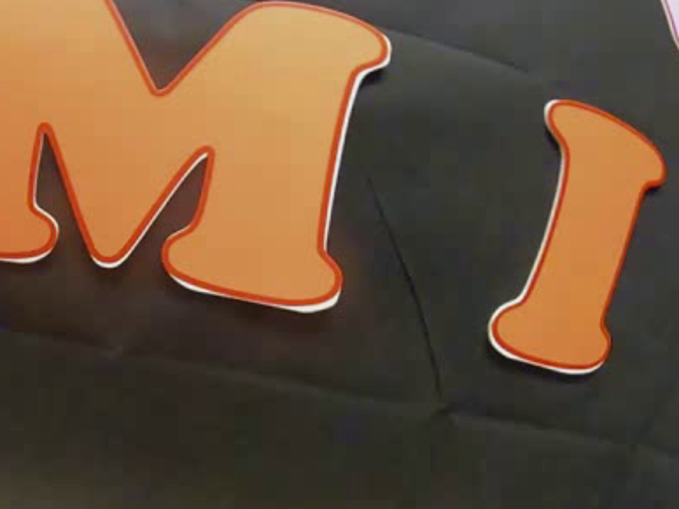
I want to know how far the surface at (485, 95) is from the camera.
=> ~19.1in.
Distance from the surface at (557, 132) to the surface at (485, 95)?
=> ~2.9in.
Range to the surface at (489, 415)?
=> ~20.7in.
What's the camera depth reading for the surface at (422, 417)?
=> ~20.3in.
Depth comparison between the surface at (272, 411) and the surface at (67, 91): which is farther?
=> The surface at (272, 411).
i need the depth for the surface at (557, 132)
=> ~19.3in.
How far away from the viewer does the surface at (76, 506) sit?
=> ~19.4in.
